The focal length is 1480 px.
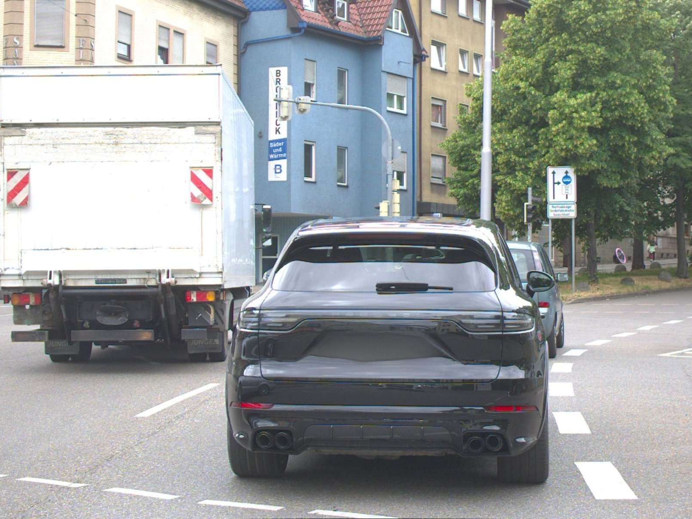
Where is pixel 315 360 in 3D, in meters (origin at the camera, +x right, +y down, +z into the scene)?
(-0.17, 0.57, 8.40)

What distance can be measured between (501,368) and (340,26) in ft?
174

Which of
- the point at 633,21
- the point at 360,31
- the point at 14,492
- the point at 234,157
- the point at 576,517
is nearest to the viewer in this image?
the point at 576,517

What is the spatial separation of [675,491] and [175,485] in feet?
10.1

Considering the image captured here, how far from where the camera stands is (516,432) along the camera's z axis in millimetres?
8161

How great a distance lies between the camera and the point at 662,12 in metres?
46.9

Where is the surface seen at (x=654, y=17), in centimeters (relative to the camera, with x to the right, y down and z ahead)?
(943, -737, 4521)

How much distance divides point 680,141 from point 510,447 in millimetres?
43659

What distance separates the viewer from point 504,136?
46462 mm

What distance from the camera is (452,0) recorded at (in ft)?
228

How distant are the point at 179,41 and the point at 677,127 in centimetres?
1808

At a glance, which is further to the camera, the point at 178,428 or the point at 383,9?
the point at 383,9

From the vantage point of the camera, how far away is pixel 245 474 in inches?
346

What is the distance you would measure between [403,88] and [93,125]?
4752cm

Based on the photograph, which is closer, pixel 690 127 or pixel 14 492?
pixel 14 492

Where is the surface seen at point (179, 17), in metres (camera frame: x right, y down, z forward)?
(-6.06, -8.74, 53.90)

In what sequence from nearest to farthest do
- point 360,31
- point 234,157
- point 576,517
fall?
point 576,517
point 234,157
point 360,31

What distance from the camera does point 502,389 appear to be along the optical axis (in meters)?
8.11

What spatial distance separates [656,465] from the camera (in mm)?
10131

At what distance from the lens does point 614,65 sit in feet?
151

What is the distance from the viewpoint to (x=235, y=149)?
17.1 meters

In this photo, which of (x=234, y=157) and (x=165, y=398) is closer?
(x=165, y=398)

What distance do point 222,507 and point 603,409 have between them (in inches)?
227
